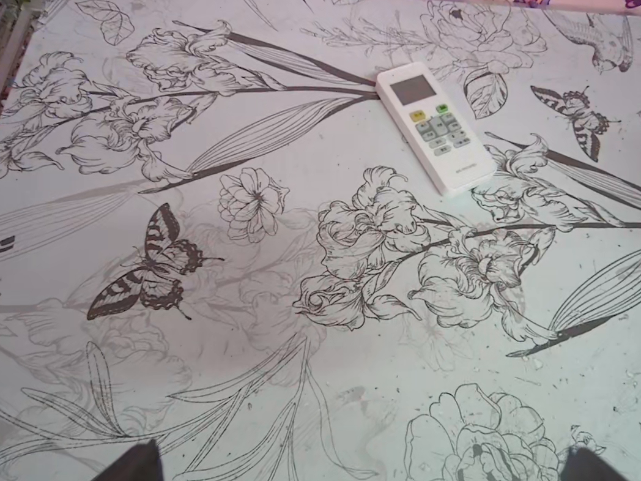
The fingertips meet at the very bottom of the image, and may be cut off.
Q1. How far does the hand need to go straight ahead to be even with the white remote control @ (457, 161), in centimeters?
A1. 27.9

Q2. The gripper needs to line up with the white remote control; what side-to-side move does that take, in centimeters? Count left as positive.
A2. -8.8

